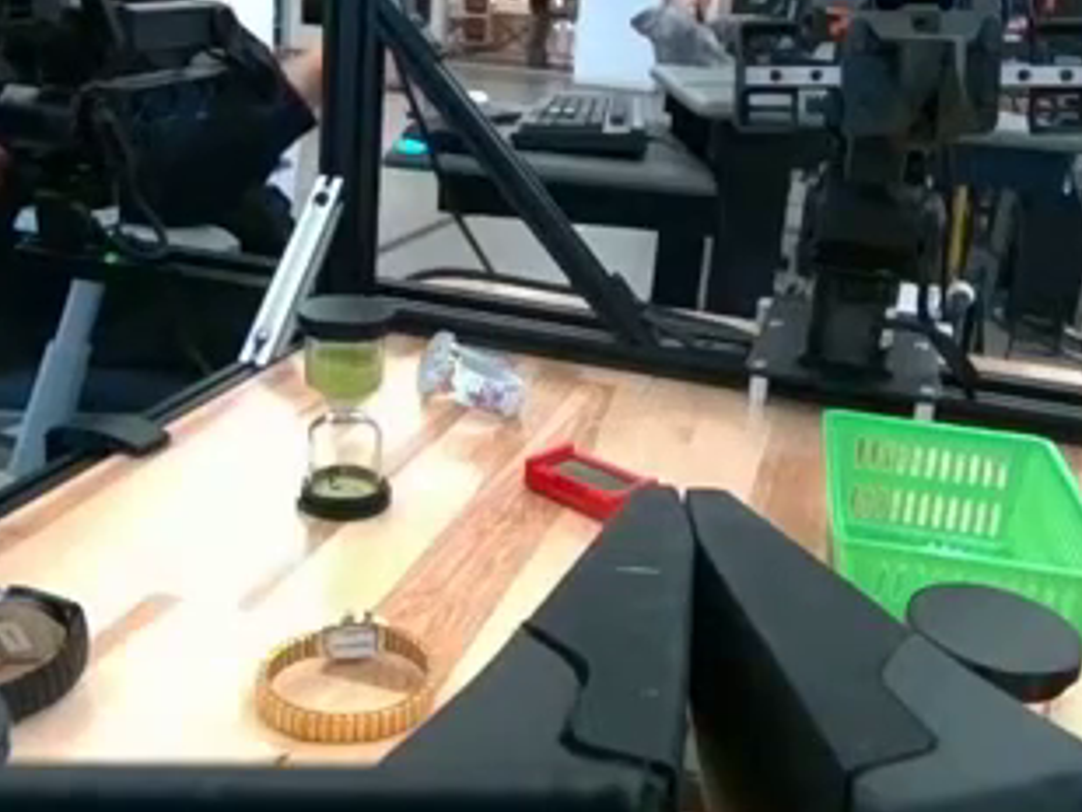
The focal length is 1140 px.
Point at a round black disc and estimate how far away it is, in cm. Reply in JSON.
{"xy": [982, 621], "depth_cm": 30.8}
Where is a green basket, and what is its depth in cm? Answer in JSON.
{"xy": [961, 505], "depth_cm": 57.5}
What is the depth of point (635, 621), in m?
0.076
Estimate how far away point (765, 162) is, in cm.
122.9
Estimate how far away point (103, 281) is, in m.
0.895
